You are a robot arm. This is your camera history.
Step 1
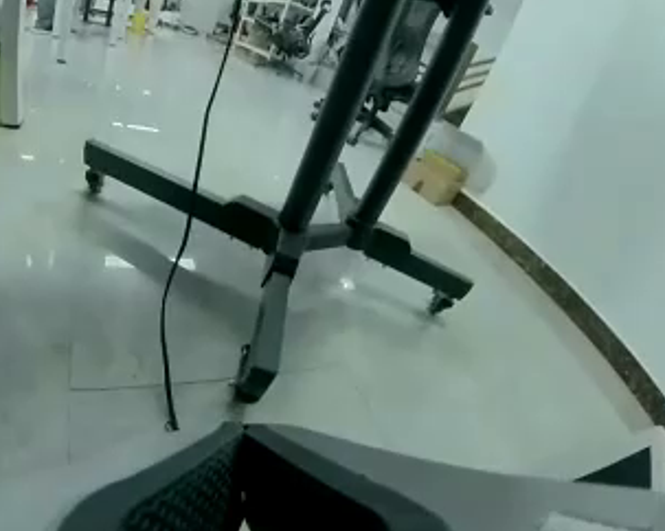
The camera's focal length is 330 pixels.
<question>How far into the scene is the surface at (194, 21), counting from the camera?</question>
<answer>382.0 cm.</answer>
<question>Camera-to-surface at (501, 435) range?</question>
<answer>56.4 cm.</answer>
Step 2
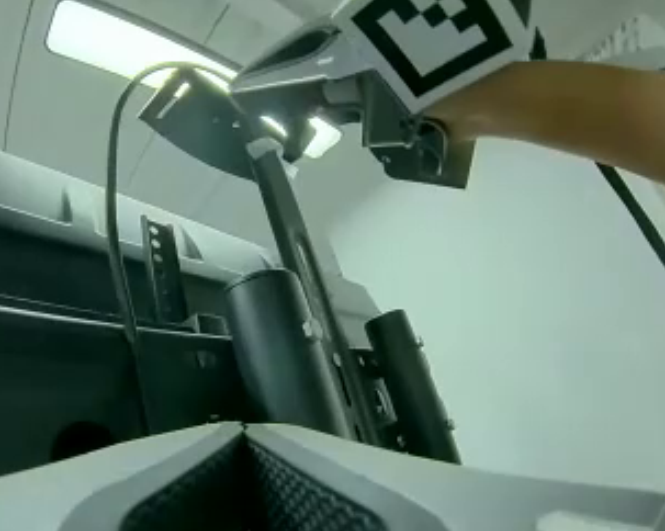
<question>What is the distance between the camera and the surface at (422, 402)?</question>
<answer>32.6 cm.</answer>
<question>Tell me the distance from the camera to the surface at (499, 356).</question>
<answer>131.6 cm.</answer>
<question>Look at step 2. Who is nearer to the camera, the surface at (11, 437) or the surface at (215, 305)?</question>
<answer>The surface at (11, 437).</answer>
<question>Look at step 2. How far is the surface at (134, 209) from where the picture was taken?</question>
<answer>31.6 cm.</answer>
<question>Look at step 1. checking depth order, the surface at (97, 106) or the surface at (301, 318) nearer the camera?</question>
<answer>The surface at (301, 318).</answer>
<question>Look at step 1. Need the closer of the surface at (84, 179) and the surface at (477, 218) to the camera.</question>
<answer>The surface at (84, 179).</answer>
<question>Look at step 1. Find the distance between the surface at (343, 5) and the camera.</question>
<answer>387.4 cm.</answer>
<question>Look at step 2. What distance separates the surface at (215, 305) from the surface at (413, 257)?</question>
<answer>139.3 cm.</answer>
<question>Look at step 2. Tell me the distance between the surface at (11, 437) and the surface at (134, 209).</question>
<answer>29.8 cm.</answer>
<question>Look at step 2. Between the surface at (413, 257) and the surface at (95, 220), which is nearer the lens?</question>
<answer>The surface at (95, 220).</answer>
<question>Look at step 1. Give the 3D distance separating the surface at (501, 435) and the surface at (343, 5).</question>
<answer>502.2 cm.</answer>
